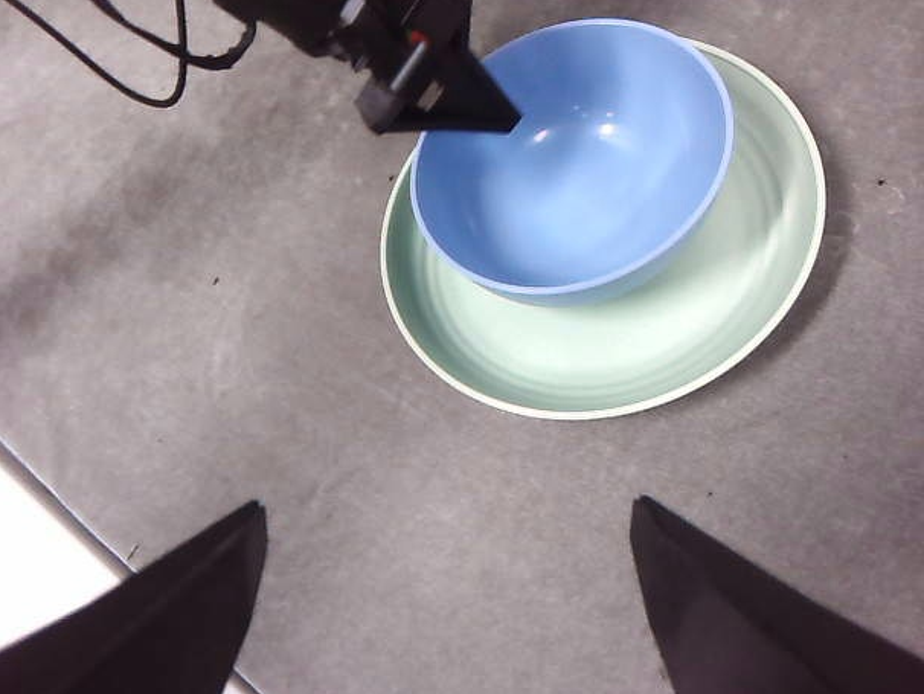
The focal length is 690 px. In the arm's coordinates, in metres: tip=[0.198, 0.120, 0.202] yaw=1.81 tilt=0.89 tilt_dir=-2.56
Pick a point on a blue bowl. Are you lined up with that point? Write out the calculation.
Blue bowl: at (574, 162)
Going straight down, the gripper lands at: (616, 618)
Error right in the image ~ 0.002 m
Error up in the image ~ 0.216 m
Image right, in the arm's axes = (cos(yaw), sin(yaw)) = (cos(1.81), sin(1.81)) = (-0.237, 0.972)
Image up, in the arm's axes = (-sin(yaw), cos(yaw)) = (-0.972, -0.237)
Move = error right * image right + error up * image up = 0.002 * (-0.237, 0.972) + 0.216 * (-0.972, -0.237) = (-0.210, -0.049) m
New position = tip + move = (0.198, 0.120) + (-0.210, -0.049) = (-0.012, 0.071) m
Distance to move = sqrt((-0.210)**2 + (-0.049)**2) = 0.216 m
Lined up (within 0.02 m)? 0.216 >= 0.02, so no
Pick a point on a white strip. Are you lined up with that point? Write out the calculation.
White strip: at (9, 604)
Going straight down, the gripper lands at: (616, 618)
Error right in the image ~ -0.319 m
Error up in the image ~ 0.012 m
Image right, in the arm's axes = (cos(yaw), sin(yaw)) = (cos(1.81), sin(1.81)) = (-0.237, 0.972)
Image up, in the arm's axes = (-sin(yaw), cos(yaw)) = (-0.972, -0.237)
Move = error right * image right + error up * image up = -0.319 * (-0.237, 0.972) + 0.012 * (-0.972, -0.237) = (0.064, -0.313) m
New position = tip + move = (0.198, 0.120) + (0.064, -0.313) = (0.262, -0.193) m
Distance to move = sqrt(0.064**2 + (-0.313)**2) = 0.319 m
Lined up (within 0.02 m)? 0.319 >= 0.02, so no
